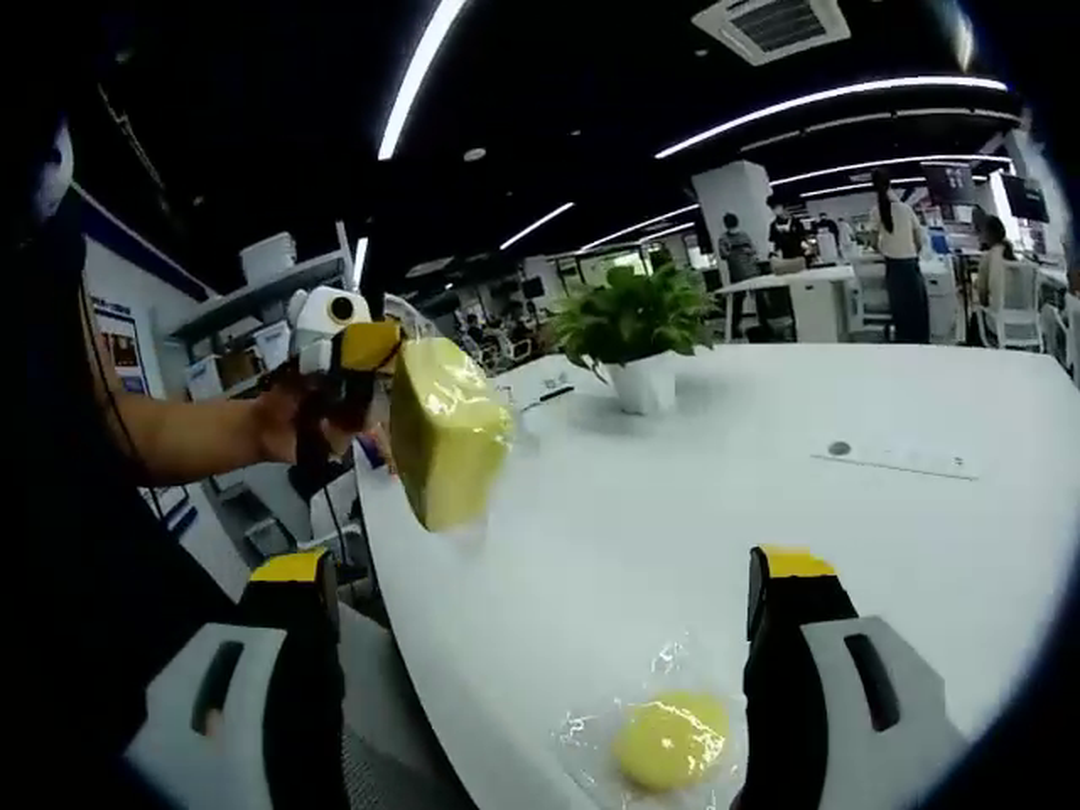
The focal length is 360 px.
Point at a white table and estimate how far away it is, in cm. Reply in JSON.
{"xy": [743, 507], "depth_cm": 38.2}
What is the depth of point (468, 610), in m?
0.364
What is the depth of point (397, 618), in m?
0.367
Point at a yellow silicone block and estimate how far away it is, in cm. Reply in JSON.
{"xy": [446, 432], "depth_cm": 14.1}
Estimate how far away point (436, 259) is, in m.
5.592
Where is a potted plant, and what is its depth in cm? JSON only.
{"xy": [635, 331], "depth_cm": 69.7}
